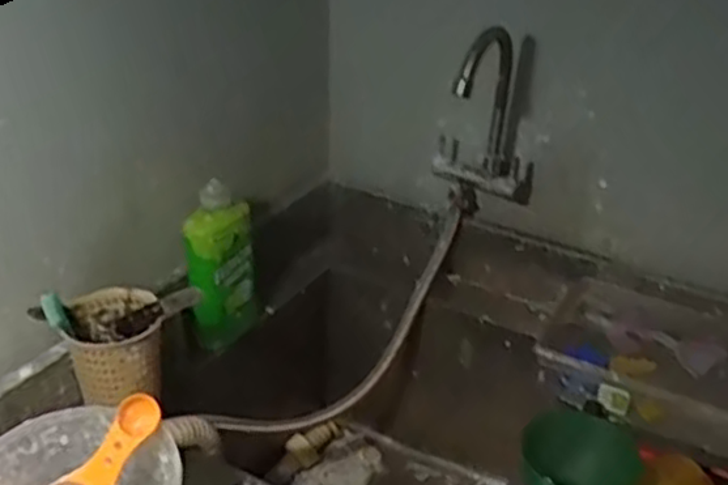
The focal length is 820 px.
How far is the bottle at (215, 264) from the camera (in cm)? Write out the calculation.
Endpoints: (213, 178), (225, 346)
True span ≈ 21.1 cm
Span in the image = √((225 - 213)² + (346 - 178)²) = 168 px
Depth = focal length · true span / span in the image = 820 · 21.1 / 168 = 103.0 cm
